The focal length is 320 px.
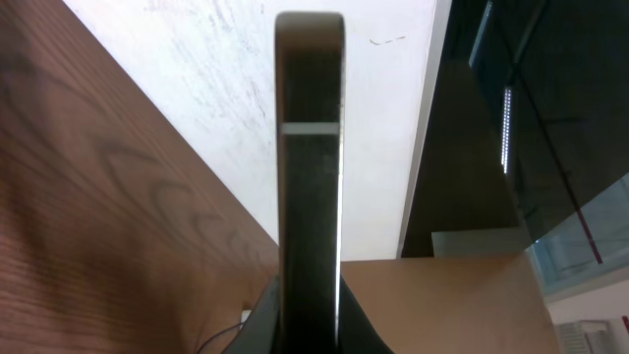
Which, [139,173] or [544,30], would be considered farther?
[544,30]

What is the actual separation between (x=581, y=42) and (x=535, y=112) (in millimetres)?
147

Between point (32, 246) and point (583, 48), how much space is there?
733 millimetres

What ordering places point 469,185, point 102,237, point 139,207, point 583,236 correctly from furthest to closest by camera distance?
point 583,236
point 469,185
point 139,207
point 102,237

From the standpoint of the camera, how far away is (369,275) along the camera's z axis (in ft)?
3.541

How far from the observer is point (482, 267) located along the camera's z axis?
1029 mm

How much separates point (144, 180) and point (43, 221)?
13.9cm

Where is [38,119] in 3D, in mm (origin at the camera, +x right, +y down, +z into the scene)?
(-241, -50, 273)

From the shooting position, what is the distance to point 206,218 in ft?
1.836

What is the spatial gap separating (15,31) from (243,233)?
53.0 cm

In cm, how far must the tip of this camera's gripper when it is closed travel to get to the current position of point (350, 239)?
85.9

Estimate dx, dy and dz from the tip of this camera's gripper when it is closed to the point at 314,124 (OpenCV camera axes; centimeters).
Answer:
(0.1, -4.3, -4.1)

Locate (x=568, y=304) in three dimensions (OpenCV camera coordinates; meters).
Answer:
(2.006, 1.011, 2.520)

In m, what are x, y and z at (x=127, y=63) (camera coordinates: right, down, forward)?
(-0.224, -0.135, 0.373)

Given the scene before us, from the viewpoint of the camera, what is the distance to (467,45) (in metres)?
0.466

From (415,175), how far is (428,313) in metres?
0.582

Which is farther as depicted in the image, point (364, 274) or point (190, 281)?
point (364, 274)

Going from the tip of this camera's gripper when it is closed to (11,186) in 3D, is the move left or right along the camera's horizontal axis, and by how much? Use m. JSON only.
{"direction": "left", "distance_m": 0.239}

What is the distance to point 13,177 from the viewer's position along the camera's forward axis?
25.0 cm

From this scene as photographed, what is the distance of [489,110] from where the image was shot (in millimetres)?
590

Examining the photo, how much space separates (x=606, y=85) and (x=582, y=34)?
13.9cm

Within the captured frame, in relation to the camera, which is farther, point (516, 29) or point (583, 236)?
point (583, 236)

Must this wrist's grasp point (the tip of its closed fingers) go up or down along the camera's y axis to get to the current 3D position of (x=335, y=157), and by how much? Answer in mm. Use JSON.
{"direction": "up", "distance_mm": 37}

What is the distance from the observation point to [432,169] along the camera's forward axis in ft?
2.459

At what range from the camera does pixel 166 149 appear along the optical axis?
45.5 cm

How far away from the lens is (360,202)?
0.710 metres

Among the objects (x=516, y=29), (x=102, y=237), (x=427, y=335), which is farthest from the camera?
(x=427, y=335)
